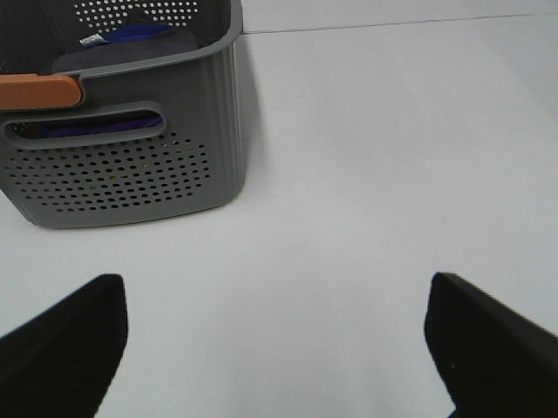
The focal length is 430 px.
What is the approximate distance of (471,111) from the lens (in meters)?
0.52

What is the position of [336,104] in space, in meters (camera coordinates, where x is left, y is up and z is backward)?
(-0.074, 0.107, -0.540)

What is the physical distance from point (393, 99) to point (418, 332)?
301 mm

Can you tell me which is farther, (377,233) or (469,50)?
(469,50)

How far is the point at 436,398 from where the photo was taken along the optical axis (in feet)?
1.06

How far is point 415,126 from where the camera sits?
0.51 m

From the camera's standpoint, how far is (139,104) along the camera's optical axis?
31.1 cm

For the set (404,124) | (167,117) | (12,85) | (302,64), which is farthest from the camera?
(302,64)

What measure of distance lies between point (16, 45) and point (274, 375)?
436 millimetres

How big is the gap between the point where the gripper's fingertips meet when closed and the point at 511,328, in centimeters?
5.8

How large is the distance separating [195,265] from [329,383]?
0.508ft

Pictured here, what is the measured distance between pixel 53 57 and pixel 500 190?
22.08 inches

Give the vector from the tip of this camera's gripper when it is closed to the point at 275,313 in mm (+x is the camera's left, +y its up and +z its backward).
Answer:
(2, -74, -248)

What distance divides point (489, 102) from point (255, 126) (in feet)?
0.95

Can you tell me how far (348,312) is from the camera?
1.205 ft

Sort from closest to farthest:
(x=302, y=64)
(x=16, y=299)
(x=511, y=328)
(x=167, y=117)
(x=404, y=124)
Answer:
(x=511, y=328) < (x=167, y=117) < (x=16, y=299) < (x=404, y=124) < (x=302, y=64)

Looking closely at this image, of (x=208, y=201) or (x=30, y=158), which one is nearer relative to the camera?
(x=30, y=158)

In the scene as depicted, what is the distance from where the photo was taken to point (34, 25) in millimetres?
518

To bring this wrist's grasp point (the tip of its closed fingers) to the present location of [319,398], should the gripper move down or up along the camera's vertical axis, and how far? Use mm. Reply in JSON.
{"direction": "down", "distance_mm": 125}

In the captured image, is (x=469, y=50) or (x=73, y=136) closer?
(x=73, y=136)

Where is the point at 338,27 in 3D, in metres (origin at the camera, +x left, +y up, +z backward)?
(-0.093, 0.248, -0.659)

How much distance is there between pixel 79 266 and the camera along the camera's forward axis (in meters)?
0.40

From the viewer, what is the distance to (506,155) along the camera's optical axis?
0.48 meters

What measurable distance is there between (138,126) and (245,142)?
17.5cm

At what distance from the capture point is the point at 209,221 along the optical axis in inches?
16.93

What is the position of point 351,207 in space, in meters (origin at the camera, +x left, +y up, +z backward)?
(-0.075, -0.018, -0.436)

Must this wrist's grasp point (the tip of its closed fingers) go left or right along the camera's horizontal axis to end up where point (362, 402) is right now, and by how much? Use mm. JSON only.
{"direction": "right", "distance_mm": 63}
